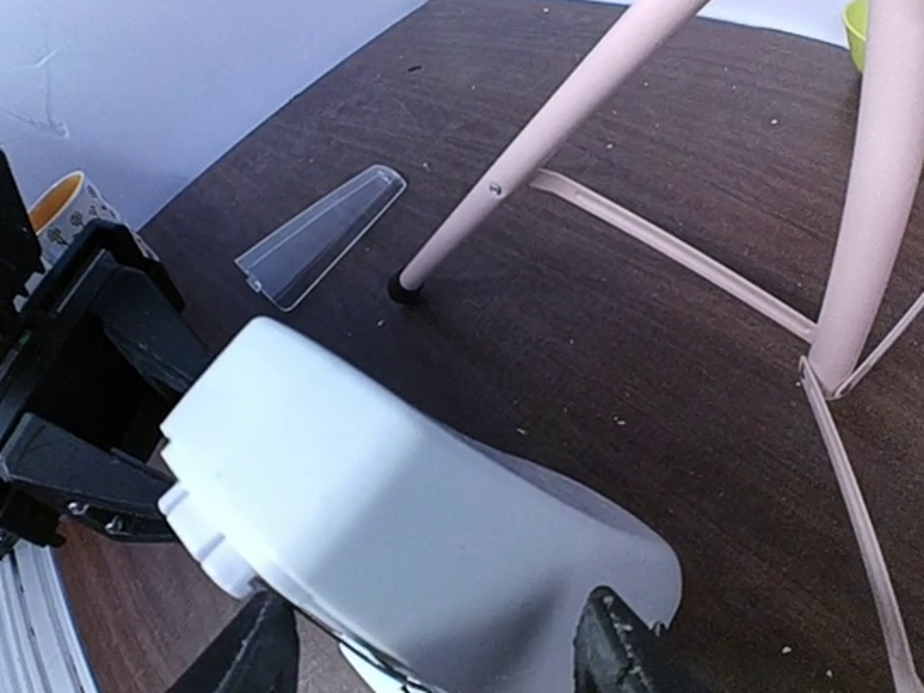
**Estimate the gripper-frame move that brings the fingertips to the pink tripod leg located at <895, 125>.**
Right: 10cm, up: 9cm, forward: 4cm

